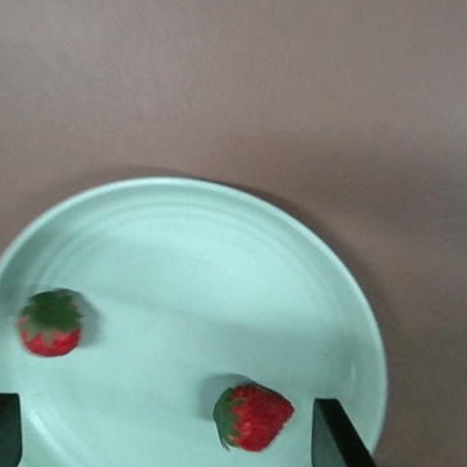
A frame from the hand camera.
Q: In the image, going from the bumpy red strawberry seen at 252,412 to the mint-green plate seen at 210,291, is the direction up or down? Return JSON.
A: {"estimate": "up"}
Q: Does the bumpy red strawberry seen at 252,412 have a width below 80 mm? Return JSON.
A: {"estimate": true}
